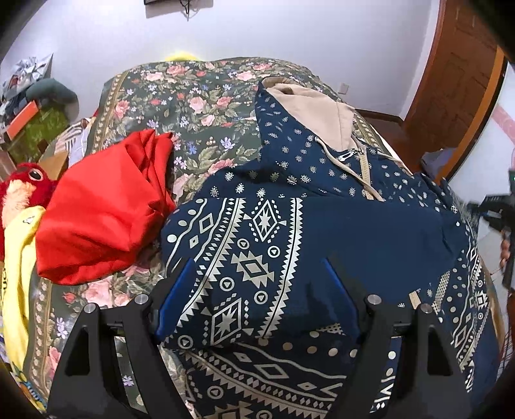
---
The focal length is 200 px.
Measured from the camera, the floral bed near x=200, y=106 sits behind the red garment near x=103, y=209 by nine inches.
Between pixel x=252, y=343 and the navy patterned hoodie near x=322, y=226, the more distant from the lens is the navy patterned hoodie near x=322, y=226.
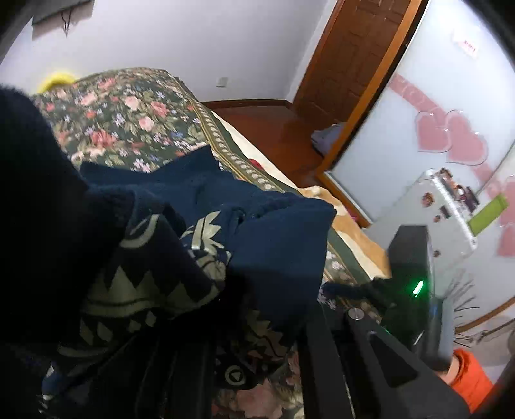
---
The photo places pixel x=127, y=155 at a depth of nine inches.
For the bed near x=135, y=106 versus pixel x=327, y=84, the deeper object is pixel x=327, y=84.
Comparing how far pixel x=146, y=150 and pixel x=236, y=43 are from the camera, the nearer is pixel x=146, y=150.
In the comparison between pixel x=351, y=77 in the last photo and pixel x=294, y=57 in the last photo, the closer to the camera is pixel x=351, y=77 in the last photo.
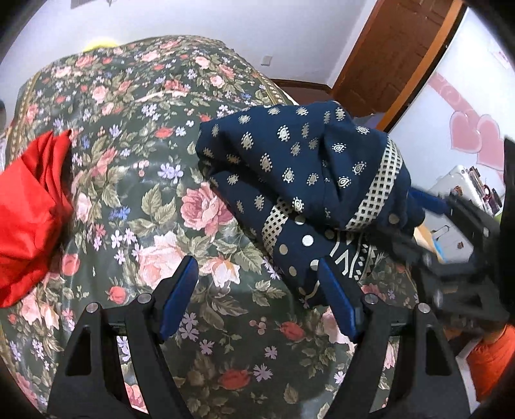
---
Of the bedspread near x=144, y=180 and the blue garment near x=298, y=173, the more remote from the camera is the bedspread.
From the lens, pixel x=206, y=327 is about five inches away.
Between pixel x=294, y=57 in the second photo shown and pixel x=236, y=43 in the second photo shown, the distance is twenty-seven inches.
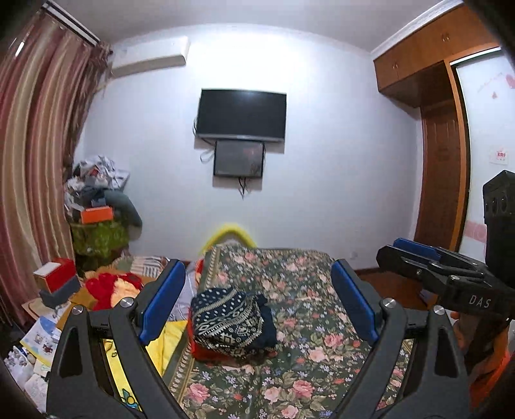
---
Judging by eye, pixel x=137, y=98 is fifty-five inches from the camera.
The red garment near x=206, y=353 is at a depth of fifteen inches.
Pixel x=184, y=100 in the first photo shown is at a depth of sixteen inches.
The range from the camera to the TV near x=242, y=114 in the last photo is fifty-eight inches.
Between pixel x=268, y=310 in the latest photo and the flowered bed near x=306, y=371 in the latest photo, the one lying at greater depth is pixel x=268, y=310 in the latest photo.
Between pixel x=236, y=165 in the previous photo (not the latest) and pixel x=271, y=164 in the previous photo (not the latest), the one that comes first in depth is pixel x=271, y=164 in the previous photo (not the latest).
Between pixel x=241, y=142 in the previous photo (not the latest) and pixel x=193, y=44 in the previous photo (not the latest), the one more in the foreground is pixel x=241, y=142 in the previous photo (not the latest).
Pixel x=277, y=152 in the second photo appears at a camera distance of fifty-two inches.
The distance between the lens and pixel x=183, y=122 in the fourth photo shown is fifty-nine inches.
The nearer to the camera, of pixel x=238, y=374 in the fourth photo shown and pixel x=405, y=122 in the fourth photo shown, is pixel x=238, y=374 in the fourth photo shown.
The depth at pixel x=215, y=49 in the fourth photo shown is fifty-five inches.
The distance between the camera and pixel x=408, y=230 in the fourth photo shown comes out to seventy-four inches.
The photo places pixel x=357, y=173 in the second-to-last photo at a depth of five inches.
